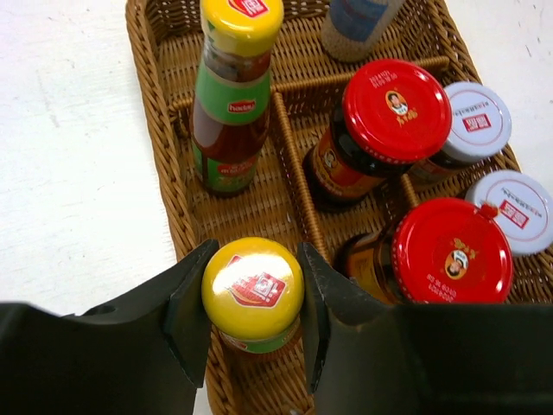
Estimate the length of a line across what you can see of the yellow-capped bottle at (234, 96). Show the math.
True size ≈ 3.9 cm
Endpoints: (195, 93), (268, 99)
Size in the image = √((268 − 195)² + (99 − 93)²) = 73 px
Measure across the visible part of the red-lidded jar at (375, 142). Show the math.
True size ≈ 5.9 cm
Endpoints: (344, 92), (396, 175)
Size in the image = √((396 − 344)² + (175 − 92)²) = 98 px
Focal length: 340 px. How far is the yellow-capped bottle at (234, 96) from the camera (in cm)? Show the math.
Distance from the camera = focal length × true size ÷ size in the image = 340 × 3.9 ÷ 73 = 18.2 cm
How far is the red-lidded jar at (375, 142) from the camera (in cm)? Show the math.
Distance from the camera = focal length × true size ÷ size in the image = 340 × 5.9 ÷ 98 = 20.5 cm
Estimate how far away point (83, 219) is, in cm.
29.3
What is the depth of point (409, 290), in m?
0.172
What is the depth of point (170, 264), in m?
0.293
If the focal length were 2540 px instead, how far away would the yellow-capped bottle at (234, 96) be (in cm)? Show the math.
Distance from the camera = focal length × true size ÷ size in the image = 2540 × 3.9 ÷ 73 = 135.7 cm
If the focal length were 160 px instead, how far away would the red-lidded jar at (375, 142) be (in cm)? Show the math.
Distance from the camera = focal length × true size ÷ size in the image = 160 × 5.9 ÷ 98 = 9.6 cm
